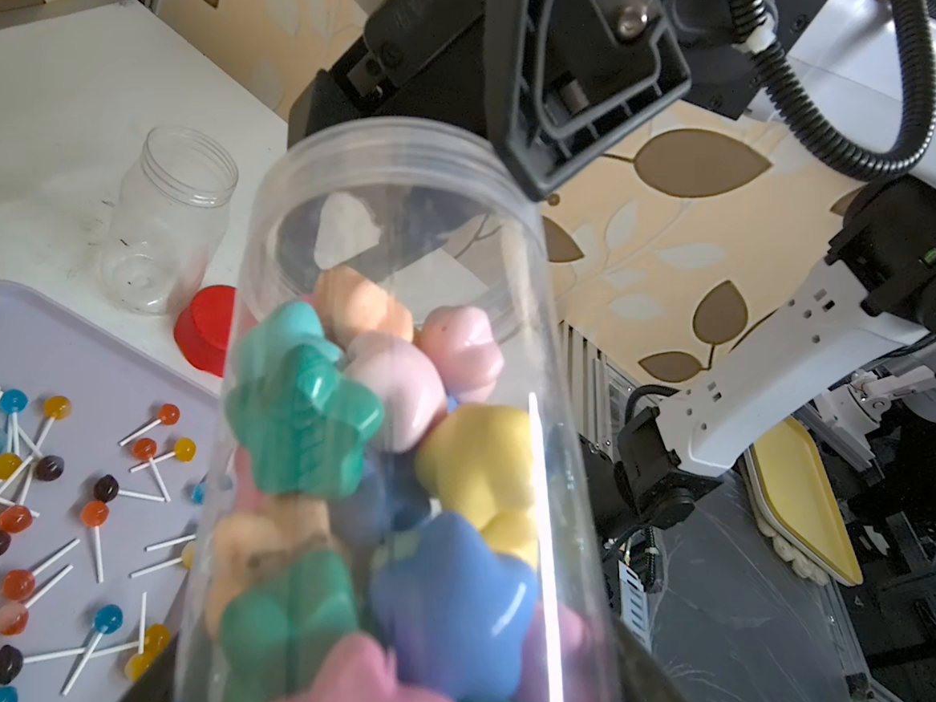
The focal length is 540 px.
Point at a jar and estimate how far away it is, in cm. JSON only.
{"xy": [178, 183], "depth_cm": 35.4}
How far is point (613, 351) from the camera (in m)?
0.847
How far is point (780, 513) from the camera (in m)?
0.782
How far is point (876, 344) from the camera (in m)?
0.379
